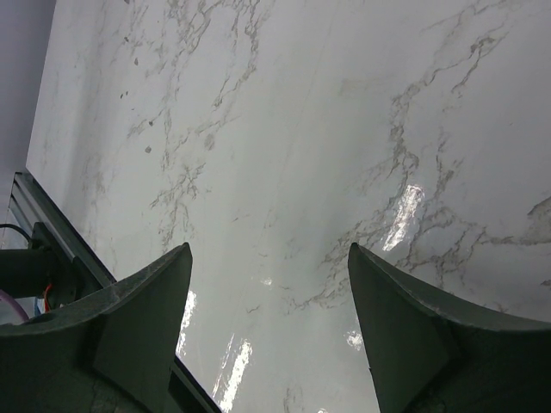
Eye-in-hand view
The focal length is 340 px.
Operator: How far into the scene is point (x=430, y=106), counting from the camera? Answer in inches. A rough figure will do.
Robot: 6 in.
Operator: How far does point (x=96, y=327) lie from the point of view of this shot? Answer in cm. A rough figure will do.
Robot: 7 cm.
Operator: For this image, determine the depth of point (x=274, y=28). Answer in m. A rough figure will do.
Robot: 0.22 m.
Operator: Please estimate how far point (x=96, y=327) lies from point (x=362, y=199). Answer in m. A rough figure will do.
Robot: 0.13 m.
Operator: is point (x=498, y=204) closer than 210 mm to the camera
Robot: Yes.
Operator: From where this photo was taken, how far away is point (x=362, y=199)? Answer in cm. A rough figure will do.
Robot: 17 cm.
